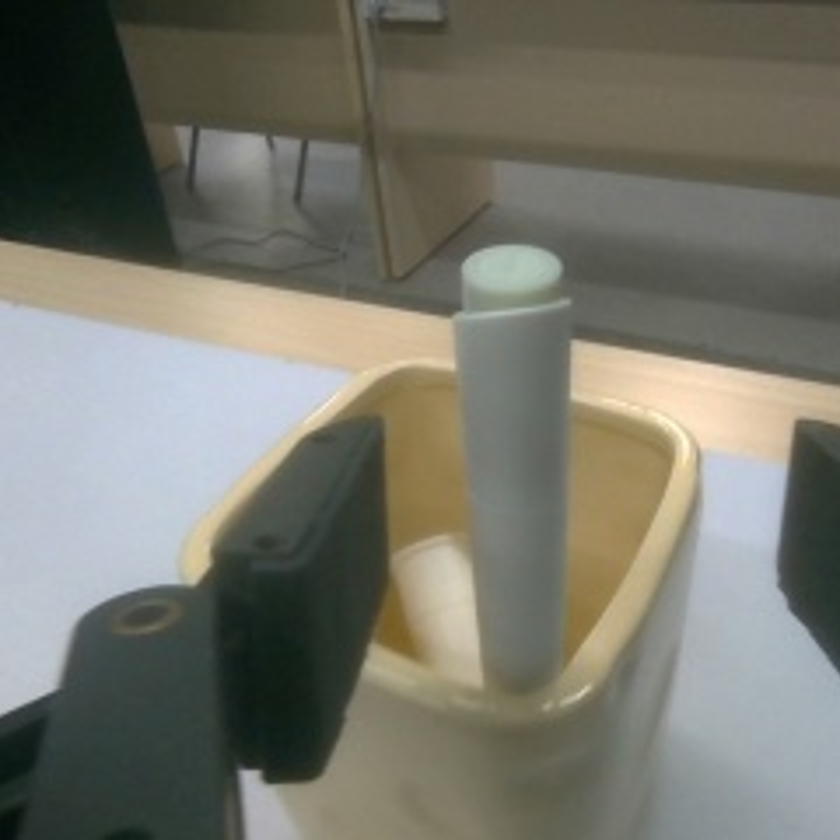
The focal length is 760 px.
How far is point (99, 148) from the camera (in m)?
1.273
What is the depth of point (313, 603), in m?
0.068
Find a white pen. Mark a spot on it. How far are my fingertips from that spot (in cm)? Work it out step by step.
Where the fingertips would meet: at (577, 465), depth ≈ 11.2 cm
White pen: at (512, 474), depth ≈ 7.7 cm
Ahead = object depth - fingertip depth = 7.7 - 11.2 = -3.5 cm
Right of the fingertips ≈ -0.9 cm
Down from the fingertips ≈ -0.1 cm
Distance = √(ahead² + right² + down²) = √((-3.5)² + (-0.9)² + (-0.1)²) = 3.6 cm
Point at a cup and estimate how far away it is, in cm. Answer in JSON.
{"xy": [477, 750], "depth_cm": 11.7}
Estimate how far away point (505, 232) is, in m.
2.199
